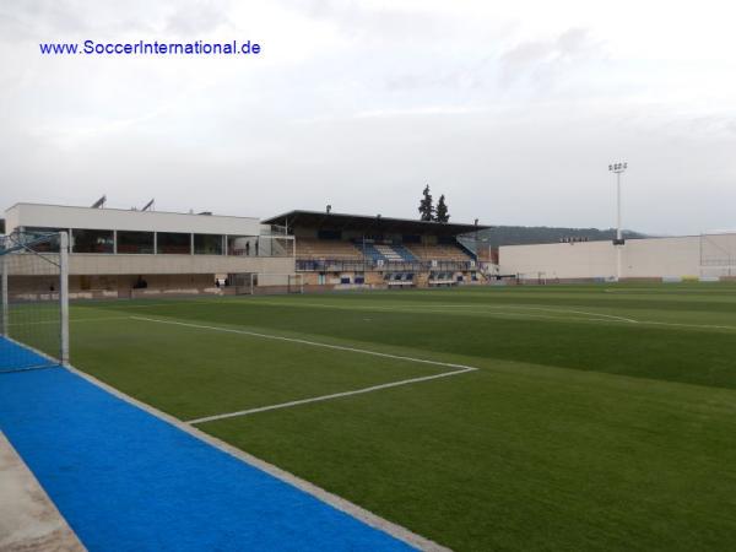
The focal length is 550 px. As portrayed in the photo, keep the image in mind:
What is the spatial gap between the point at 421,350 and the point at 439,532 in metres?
9.56

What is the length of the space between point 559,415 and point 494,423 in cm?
104

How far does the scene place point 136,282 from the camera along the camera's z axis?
50.2 meters

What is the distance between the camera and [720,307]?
82.4ft

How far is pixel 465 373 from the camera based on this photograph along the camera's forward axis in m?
10.2

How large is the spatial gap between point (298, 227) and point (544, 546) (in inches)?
2703

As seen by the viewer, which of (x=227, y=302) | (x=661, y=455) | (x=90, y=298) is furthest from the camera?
(x=90, y=298)

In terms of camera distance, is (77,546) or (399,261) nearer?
(77,546)

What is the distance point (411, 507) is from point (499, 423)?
107 inches

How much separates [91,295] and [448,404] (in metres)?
45.5

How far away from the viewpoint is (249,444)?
19.7ft

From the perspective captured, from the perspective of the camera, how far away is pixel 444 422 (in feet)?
22.5

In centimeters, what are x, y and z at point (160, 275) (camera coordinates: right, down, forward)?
(-1968, -6, 5159)

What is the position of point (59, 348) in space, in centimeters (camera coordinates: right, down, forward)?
(-806, 191, 1424)

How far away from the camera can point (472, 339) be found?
14.9m

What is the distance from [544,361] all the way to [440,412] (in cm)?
500

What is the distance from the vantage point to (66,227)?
46.7m

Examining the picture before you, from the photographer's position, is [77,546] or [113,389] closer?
[77,546]

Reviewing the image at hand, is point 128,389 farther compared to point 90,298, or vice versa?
point 90,298

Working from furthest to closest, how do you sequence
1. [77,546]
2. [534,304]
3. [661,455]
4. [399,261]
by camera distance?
[399,261] → [534,304] → [661,455] → [77,546]

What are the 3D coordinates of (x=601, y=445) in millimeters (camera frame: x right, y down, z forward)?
(2517, 1830, 5871)

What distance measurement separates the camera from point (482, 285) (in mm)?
71875

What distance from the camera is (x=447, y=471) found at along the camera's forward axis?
5117 millimetres
